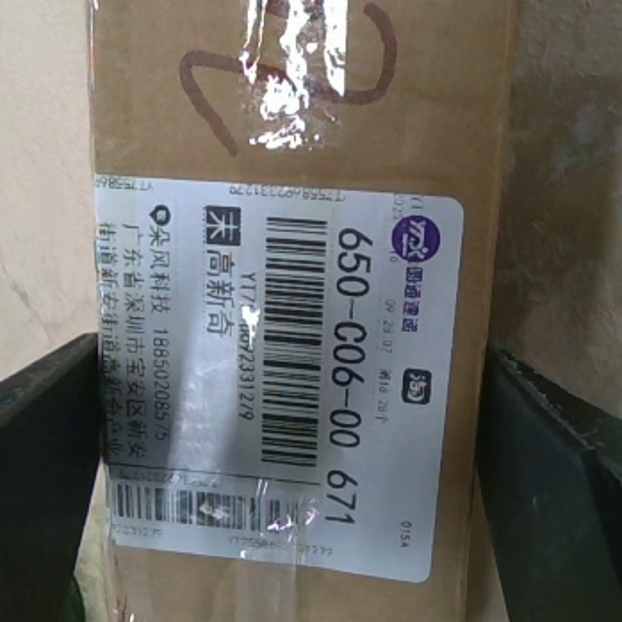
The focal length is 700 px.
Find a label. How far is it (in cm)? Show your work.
Position in the image: (275, 328)
Edges: (254, 558), (280, 188)
Span in pixels = √((280 - 254)² + (558 - 188)²) = 371 px
Real span ≈ 7.0 cm
Depth = focal length · real span / span in pixels = 700 · 7.0 / 371 = 13.2 cm
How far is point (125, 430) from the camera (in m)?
0.129
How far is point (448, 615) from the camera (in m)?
0.129
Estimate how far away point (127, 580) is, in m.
0.134
